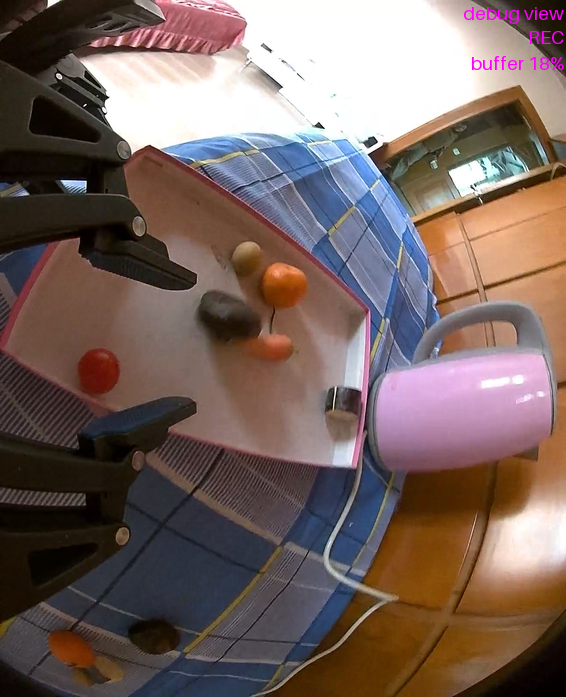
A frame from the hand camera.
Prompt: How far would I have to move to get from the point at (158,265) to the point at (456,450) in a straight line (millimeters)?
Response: 314 millimeters

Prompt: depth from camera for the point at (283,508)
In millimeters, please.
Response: 204 millimeters

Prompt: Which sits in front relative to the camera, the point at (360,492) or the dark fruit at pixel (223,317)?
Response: the dark fruit at pixel (223,317)

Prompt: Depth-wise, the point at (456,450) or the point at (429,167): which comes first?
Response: the point at (456,450)

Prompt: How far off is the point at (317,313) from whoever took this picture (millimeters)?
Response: 283 millimeters

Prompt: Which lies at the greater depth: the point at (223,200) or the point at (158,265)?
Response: the point at (223,200)

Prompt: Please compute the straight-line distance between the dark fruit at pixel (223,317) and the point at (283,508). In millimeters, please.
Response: 171 millimeters

